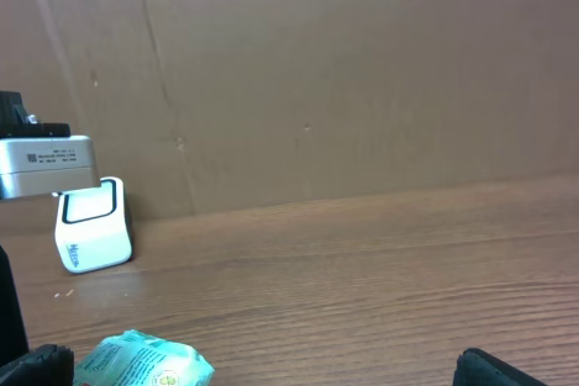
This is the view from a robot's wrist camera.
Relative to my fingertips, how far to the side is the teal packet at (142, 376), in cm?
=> 6.1 cm to the left
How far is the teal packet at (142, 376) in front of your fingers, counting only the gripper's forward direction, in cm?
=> 7.7 cm
